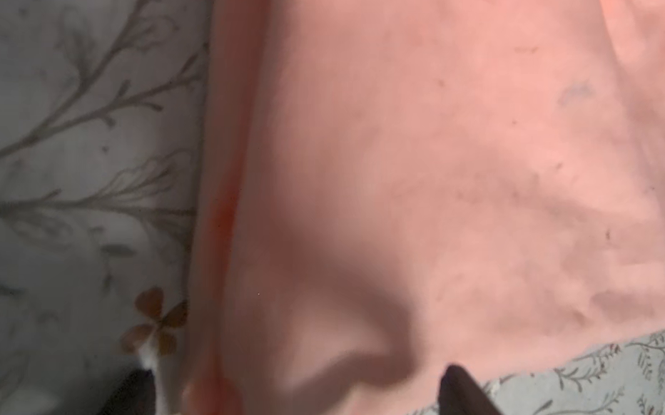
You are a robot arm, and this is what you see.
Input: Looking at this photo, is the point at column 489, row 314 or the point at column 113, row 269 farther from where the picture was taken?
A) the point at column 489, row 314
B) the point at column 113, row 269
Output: A)
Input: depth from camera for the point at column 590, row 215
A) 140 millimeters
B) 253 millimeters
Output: A)
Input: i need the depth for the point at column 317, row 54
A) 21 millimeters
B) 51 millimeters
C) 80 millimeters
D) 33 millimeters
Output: C)
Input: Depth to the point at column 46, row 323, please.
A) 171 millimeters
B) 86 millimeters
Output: B)
